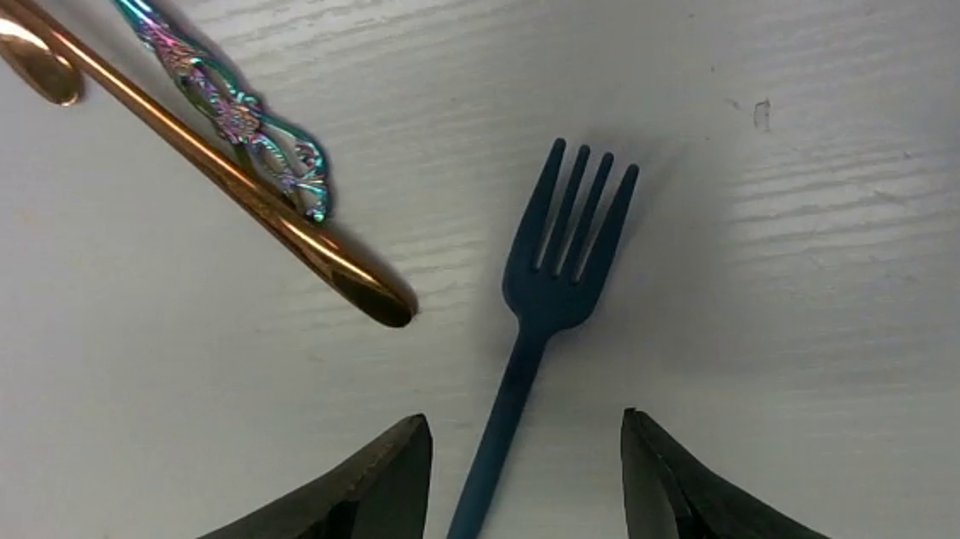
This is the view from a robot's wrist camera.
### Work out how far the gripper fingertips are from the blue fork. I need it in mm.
32 millimetres

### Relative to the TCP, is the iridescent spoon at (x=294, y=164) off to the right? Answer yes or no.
no

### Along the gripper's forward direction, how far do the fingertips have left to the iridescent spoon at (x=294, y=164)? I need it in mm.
49 millimetres

